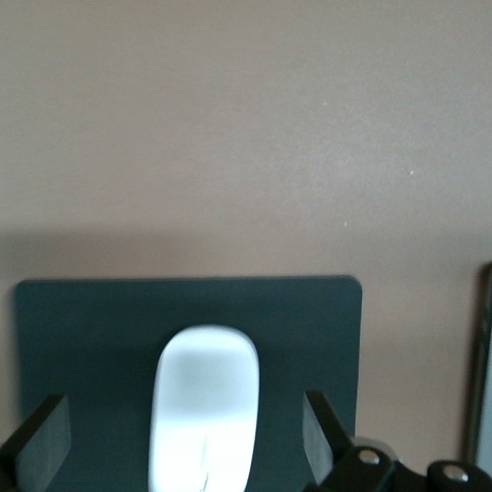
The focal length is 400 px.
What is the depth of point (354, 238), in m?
0.237
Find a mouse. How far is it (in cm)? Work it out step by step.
Pixel: (203, 405)
Edge pixels: (152, 407), (257, 411)
Span in the image = √((257 − 152)² + (411 − 407)²) = 105 px
True span ≈ 6.4 cm
Distance = focal length × true span ÷ span in the image = 400 × 6.4 ÷ 105 = 24.4 cm
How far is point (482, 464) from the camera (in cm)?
26.2
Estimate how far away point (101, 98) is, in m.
0.215
